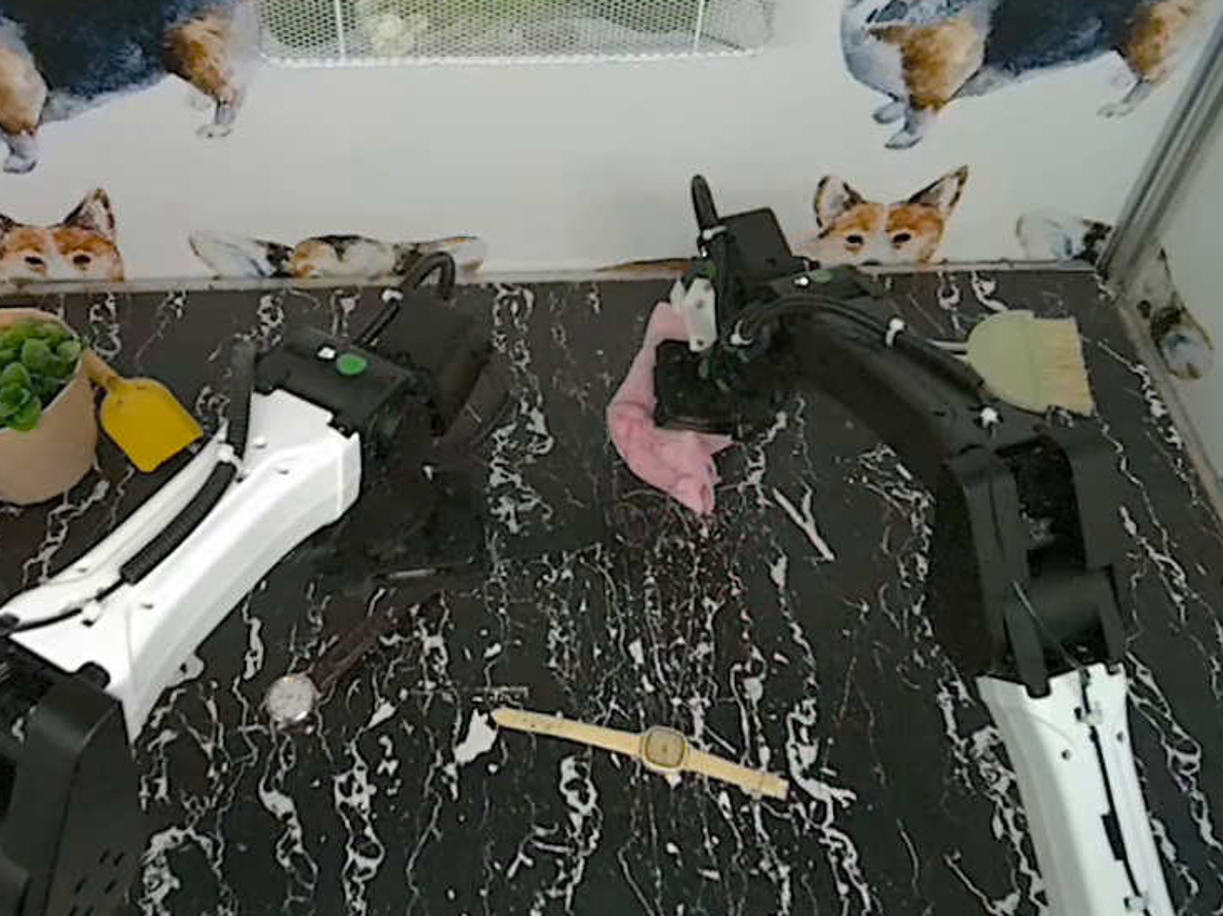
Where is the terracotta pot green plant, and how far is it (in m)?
(10, 397), 0.966 m
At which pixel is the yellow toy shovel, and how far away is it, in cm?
(150, 428), 111.8 cm
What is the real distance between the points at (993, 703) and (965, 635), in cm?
5.1
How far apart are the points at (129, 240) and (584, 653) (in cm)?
62.6
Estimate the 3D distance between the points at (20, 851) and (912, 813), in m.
0.658
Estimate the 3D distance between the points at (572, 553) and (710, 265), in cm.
27.1
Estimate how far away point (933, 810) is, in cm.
90.0
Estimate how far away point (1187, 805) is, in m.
0.899
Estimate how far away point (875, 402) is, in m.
0.744
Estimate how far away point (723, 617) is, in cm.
99.9
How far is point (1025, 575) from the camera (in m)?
0.678
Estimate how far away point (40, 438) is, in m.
0.992
